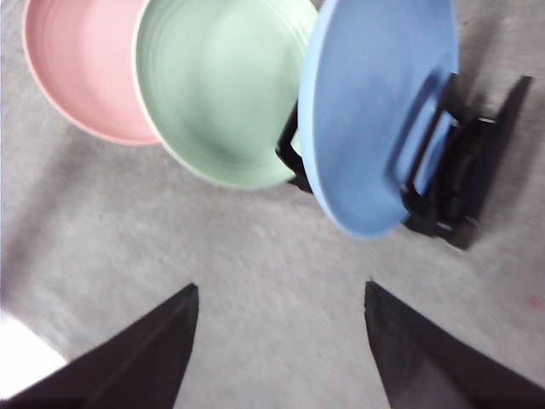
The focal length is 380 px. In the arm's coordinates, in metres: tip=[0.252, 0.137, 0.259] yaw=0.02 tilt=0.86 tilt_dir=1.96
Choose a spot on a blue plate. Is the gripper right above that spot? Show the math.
Blue plate: at (375, 110)
Spot straight below the gripper: (385, 343)
Gap right in the picture ≈ 0.022 m (measured in the arm's xy plane; from this camera angle, the point appears left of the landing spot)
Gap up in the picture ≈ 0.167 m
Picture right, in the arm's axes = (cos(yaw), sin(yaw)) = (cos(0.02), sin(0.02)) = (1.000, 0.020)
Picture up, in the arm's axes = (-sin(yaw), cos(yaw)) = (-0.020, 1.000)
Move = gap right × picture right + gap up × picture up = 0.022 × (1.000, 0.020) + 0.167 × (-0.020, 1.000) = (0.019, 0.167) m
Goal = tip + move = (0.252, 0.137) + (0.019, 0.167) = (0.271, 0.304) m
Distance to move = √(0.019² + 0.167²) = 0.168 m
Lined up (within 0.02 m)? 0.168 ≥ 0.02, so no
